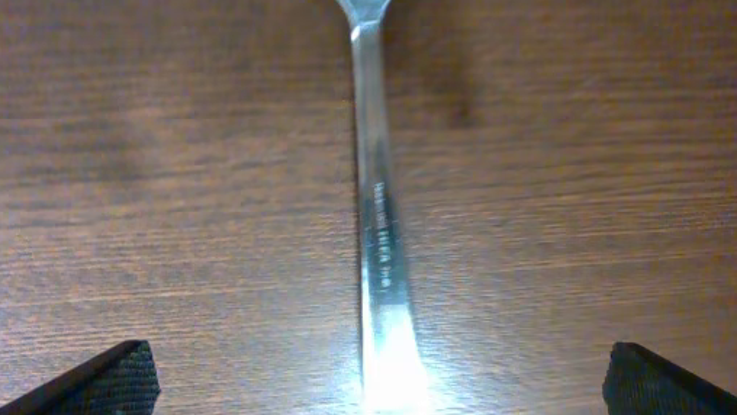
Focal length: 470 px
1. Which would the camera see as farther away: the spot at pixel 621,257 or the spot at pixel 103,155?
The spot at pixel 621,257.
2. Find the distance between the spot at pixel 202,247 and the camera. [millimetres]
138mm.
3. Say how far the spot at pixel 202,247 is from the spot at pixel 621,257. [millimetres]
134mm.
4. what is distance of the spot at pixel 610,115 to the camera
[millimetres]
146mm.
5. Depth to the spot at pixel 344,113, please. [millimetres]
135mm.
